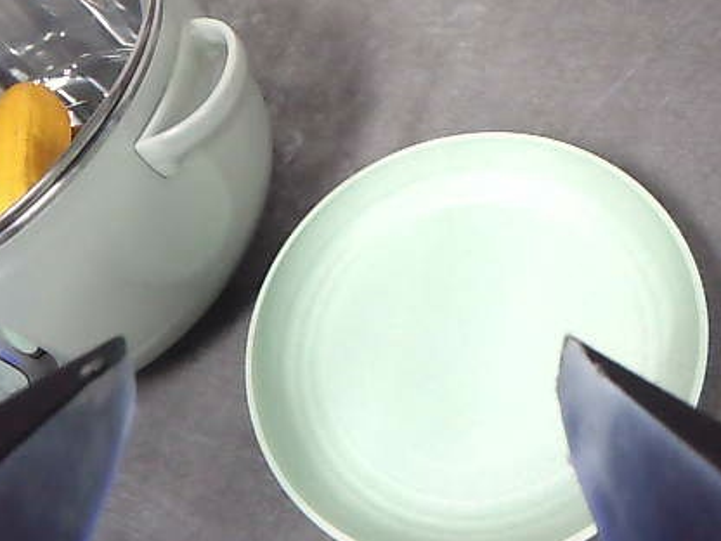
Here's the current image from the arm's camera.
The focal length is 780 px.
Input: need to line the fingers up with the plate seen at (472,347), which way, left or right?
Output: right
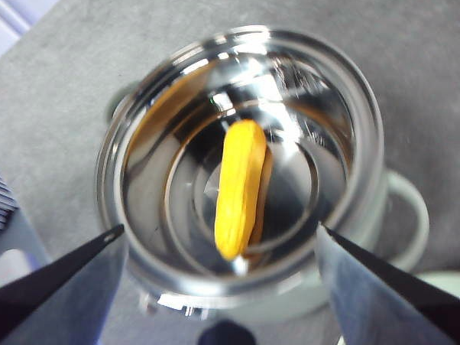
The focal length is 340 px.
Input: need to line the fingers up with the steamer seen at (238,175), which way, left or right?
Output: right
